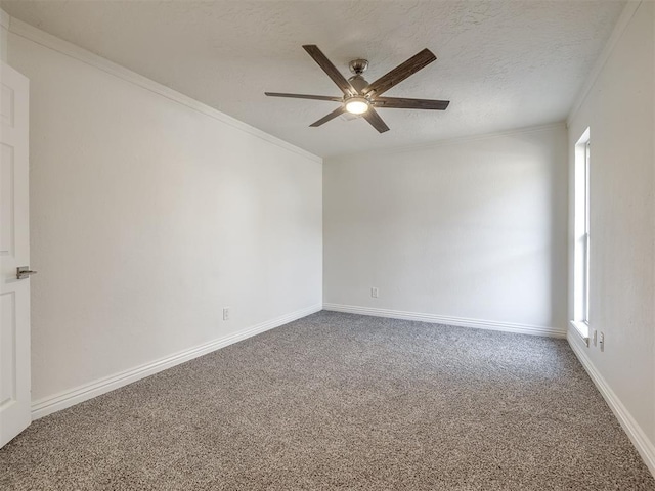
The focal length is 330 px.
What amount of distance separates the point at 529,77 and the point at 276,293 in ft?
10.9

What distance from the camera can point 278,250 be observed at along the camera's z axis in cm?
418

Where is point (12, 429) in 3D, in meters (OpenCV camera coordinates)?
(-1.68, 0.98, 1.76)

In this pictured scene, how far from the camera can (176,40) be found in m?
2.10

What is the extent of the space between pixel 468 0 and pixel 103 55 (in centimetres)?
235

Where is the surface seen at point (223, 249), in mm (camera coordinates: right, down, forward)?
(-1064, 37, 3365)

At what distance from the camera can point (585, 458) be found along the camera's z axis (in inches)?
64.0

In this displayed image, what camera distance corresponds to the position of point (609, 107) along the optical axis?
2172 mm

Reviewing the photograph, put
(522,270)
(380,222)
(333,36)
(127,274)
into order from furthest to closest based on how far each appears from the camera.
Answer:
1. (380,222)
2. (522,270)
3. (127,274)
4. (333,36)

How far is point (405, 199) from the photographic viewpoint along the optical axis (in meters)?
4.48

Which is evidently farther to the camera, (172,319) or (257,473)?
(172,319)

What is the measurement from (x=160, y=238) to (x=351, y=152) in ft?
9.78

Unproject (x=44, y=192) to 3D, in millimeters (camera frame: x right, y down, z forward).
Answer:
(-1749, -326, 2031)

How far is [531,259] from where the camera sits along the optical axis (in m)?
3.79

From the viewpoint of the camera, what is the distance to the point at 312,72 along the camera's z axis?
2.45m

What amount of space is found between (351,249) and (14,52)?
12.7 ft

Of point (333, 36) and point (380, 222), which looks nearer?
point (333, 36)

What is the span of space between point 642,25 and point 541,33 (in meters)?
0.48

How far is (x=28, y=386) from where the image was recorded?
187cm

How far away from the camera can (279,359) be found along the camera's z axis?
2986mm

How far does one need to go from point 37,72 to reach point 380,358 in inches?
128

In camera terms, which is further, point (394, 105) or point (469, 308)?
point (469, 308)

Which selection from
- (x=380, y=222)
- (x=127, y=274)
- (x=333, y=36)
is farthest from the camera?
(x=380, y=222)
